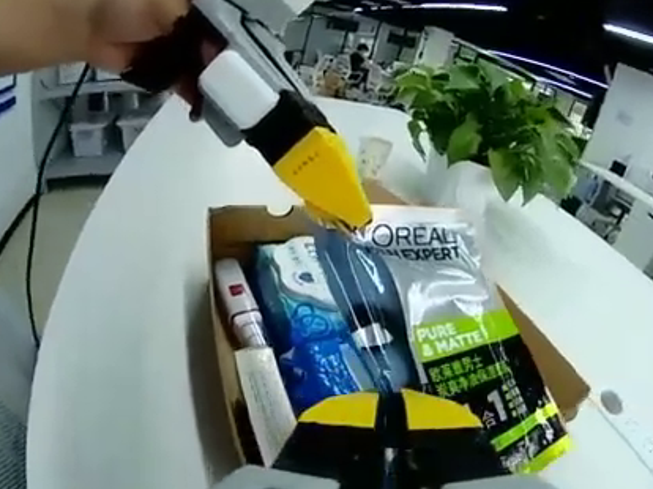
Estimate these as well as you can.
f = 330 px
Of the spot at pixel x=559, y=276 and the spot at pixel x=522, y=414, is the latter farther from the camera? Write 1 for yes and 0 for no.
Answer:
0
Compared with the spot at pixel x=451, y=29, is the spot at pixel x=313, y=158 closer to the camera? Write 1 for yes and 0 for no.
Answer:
1
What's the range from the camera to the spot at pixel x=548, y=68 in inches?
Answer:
~171.5 inches
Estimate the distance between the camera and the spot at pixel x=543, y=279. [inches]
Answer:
~18.8 inches
